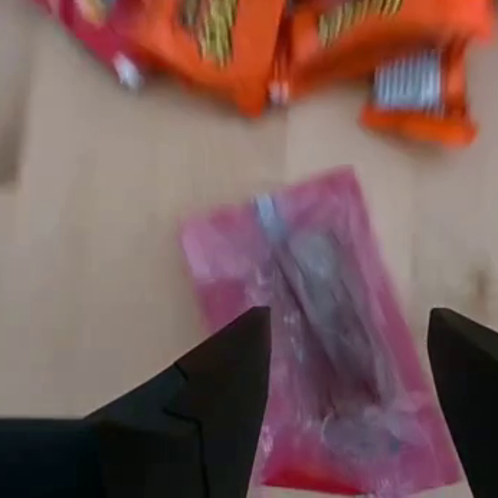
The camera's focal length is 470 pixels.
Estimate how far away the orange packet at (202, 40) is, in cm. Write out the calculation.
Actual size ≈ 4.9 cm
Edge pixels: (133, 33), (274, 48)
Apparent size = √((274 − 133)² + (48 − 33)²) = 142 px
Distance from the camera = focal length × actual size ÷ apparent size = 470 × 4.9 ÷ 142 = 16.2 cm
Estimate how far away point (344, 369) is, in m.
0.161
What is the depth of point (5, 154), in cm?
17.0
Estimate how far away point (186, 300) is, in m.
0.166
